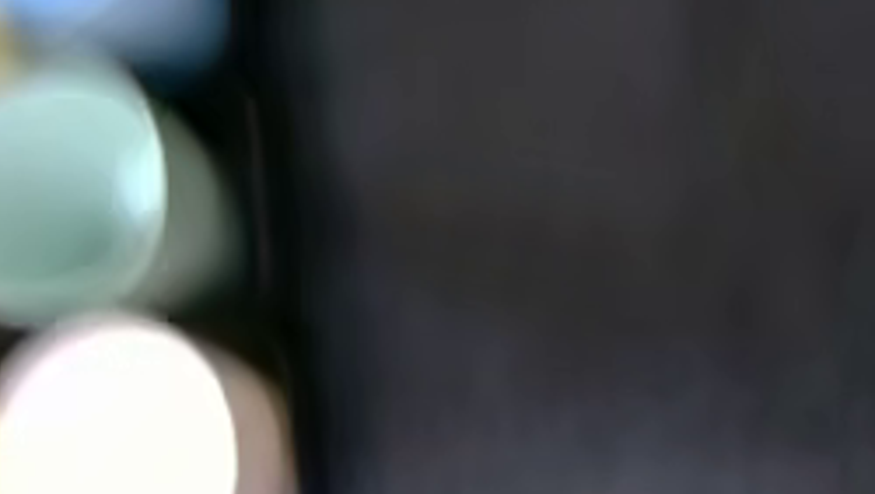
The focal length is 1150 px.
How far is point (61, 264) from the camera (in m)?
0.333
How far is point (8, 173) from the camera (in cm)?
34.1
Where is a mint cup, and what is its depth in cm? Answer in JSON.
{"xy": [75, 204], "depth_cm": 33.7}
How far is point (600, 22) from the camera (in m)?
0.415
